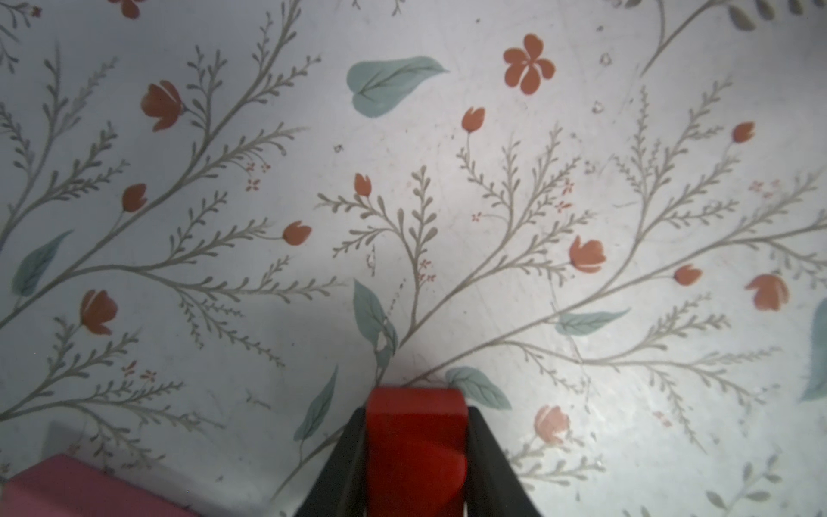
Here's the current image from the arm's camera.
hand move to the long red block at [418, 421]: 0.1 centimeters to the right / 1.2 centimeters up / 0.9 centimeters back.
